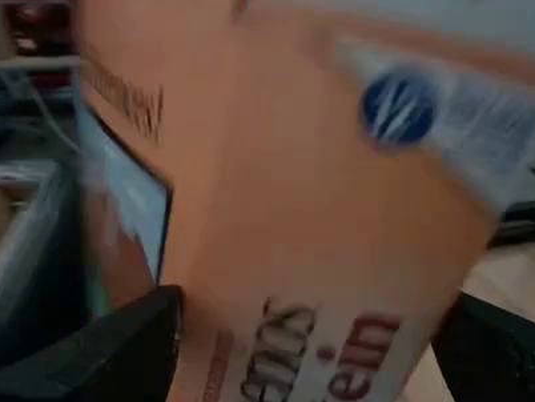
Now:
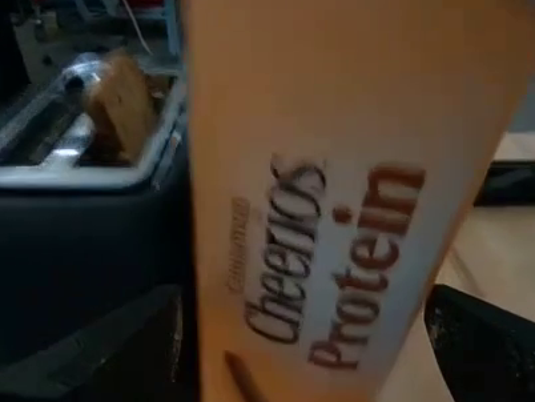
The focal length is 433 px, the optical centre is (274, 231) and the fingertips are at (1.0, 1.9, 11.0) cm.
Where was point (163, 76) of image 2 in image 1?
[24, 183]
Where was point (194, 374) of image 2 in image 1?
out of view
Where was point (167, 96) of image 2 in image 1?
[27, 203]
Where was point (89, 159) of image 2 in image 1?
out of view
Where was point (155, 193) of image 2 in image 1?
out of view
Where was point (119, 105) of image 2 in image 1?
out of view
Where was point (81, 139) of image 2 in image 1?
out of view
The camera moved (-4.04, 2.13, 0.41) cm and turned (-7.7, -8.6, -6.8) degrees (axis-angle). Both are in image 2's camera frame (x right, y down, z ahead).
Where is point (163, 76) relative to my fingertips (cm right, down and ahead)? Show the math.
In image 1: (24, 183)
Lens distortion: small
Without the rotation = (24, 183) rotated by (7.7, 8.6, 6.8) degrees = (109, 104)
Parallax in x = 109 - 163 = -54 px
Pixels from centre = 109 - 274 = -165 px
Depth = (focal length × move right - pixels from centre × move ahead) / parallax = (433 × (-4.04) - (-165) × 0.41) / (-54) = (-1749.32 - (-67.65)) / (-54) = -1681.67 / (-54) = 31.1 cm
Right of the camera = (x - centre x) × depth / focal length = (163 - 274) × 31.1 / 433 = -8.0 cm
Down from the camera = (y - centre y) × depth / focal length = (76 - 231) × 31.1 / 433 = -11.1 cm
From the fingertips = (right, down, depth) - fingertips = (-8.0, -11.1, 31.1) - (1.0, 1.9, 11.0) = (-9.0, -13.0, 20.1) cm
If I closed now, would that point be between the fingertips? no
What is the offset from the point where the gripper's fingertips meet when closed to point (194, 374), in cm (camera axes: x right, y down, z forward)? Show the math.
In image 1: out of view, so can't triangulate
Estimated depth ≈ 28.6 cm
Right of the camera = (x - centre x) × depth / focal length = (194 - 274) × 28.6 / 433 = -5.3 cm
Down from the camera = (y - centre y) × depth / focal length = (374 - 231) × 28.6 / 433 = 9.4 cm
From the fingertips = (right, down, depth) - fingertips = (-5.3, 9.4, 28.6) - (1.0, 1.9, 11.0) = (-6.3, 7.5, 17.6) cm
If I closed now, would that point be between the fingertips? no
